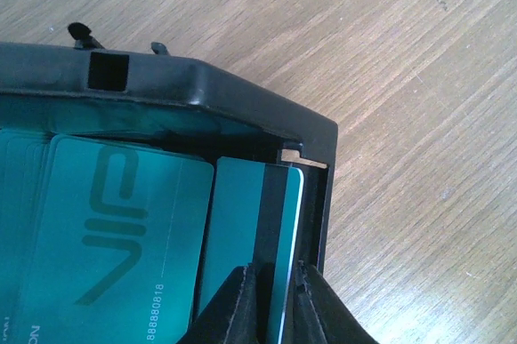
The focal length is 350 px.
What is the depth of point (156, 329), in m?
0.115
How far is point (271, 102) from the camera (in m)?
0.081
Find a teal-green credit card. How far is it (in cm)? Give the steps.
Location: (105, 304)
Opposite edges: (33, 249), (194, 283)
Size in the image = sqrt((194 - 33)^2 + (283 - 249)^2) = 165 px
Real size: about 5.4 cm
Depth = focal length * real size / size in the image = 350 * 5.4 / 165 = 11.5 cm
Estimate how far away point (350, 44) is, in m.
0.148
